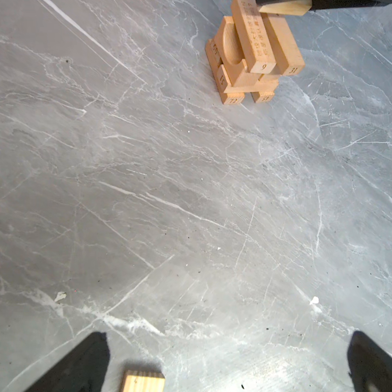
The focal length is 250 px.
Does the tower at column 251, row 55 stretch wider than 8 cm? Write 1 for yes and 0 for no. Answer: 1
How far does the tower at column 251, row 55 lie from the point of view of this shot? Answer: approximately 24.4 cm
